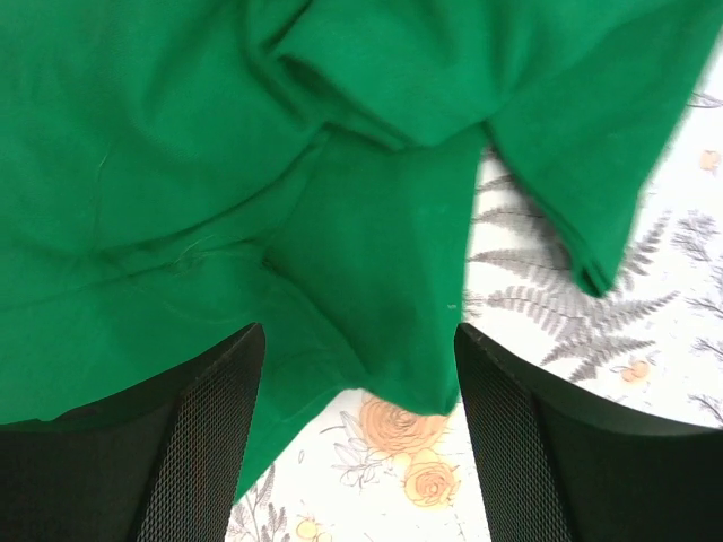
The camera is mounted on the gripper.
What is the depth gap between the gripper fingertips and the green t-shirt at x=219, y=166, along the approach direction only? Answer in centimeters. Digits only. 4.2
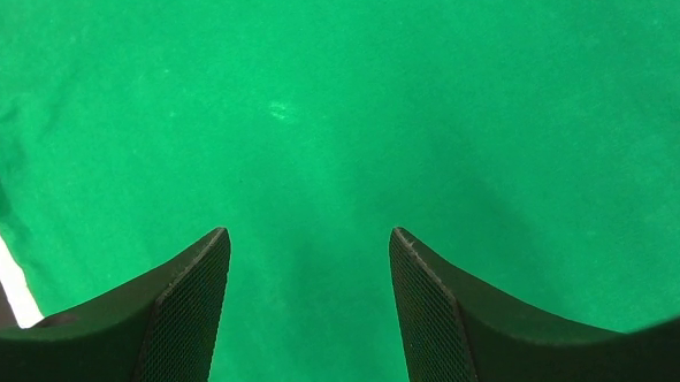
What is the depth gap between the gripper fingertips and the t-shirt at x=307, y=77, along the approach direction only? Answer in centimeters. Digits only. 10.7
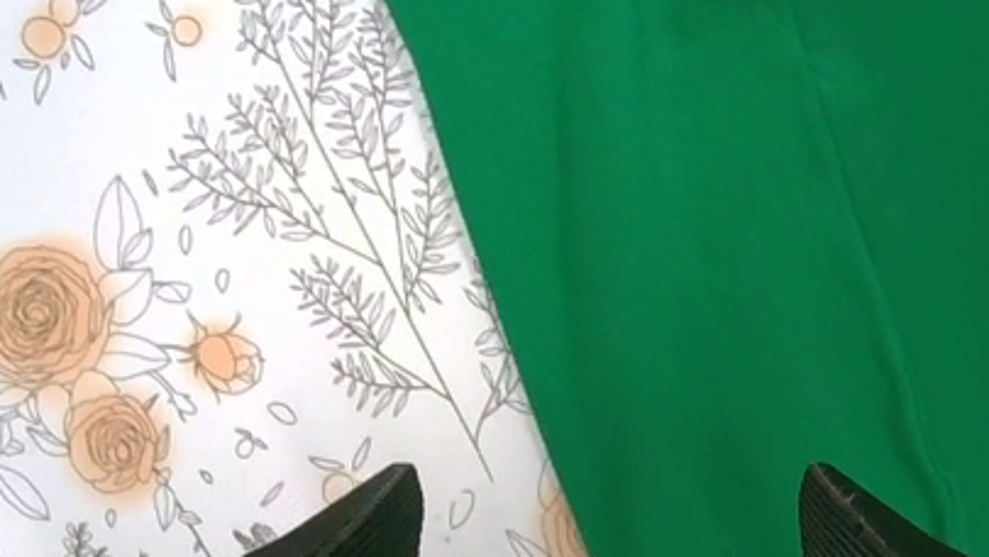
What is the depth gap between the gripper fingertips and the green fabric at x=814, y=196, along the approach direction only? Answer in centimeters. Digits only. 10.7
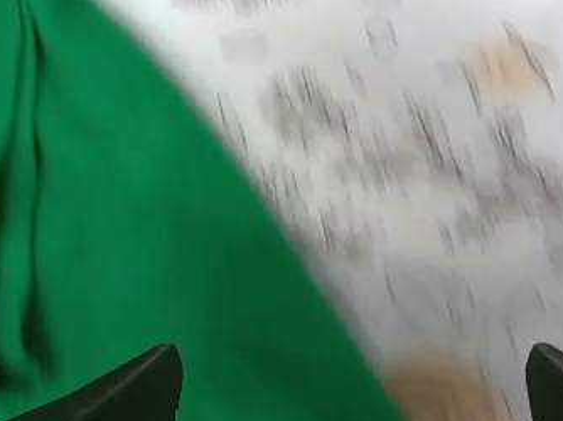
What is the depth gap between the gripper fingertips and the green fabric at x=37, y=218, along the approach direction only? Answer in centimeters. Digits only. 4.2
